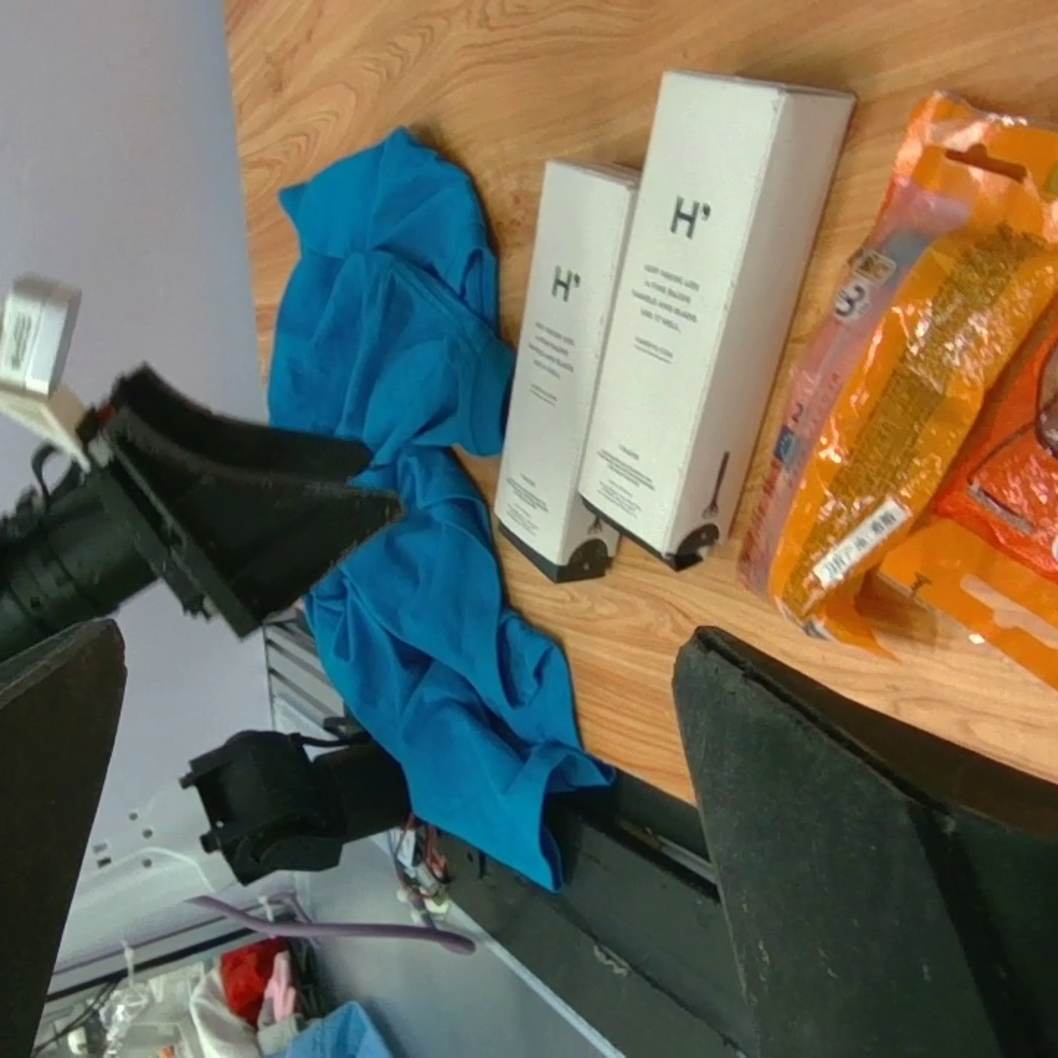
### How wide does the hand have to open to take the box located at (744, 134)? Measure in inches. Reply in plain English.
The real width of the box located at (744, 134) is roughly 2.5 inches.

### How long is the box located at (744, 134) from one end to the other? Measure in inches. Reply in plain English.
At its longest, the box located at (744, 134) measures roughly 6.5 inches.

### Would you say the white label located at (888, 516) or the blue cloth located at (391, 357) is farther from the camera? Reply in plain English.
Checking the white label located at (888, 516) against the blue cloth located at (391, 357), the farther from the camera turns out to be the blue cloth.

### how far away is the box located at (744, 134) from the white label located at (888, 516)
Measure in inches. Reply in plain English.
The direct distance between the white label located at (888, 516) and the box located at (744, 134) works out to 5.0 inches.

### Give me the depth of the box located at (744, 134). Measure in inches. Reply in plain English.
From the viewpoint of this photo, the box located at (744, 134) is 11.8 inches away.

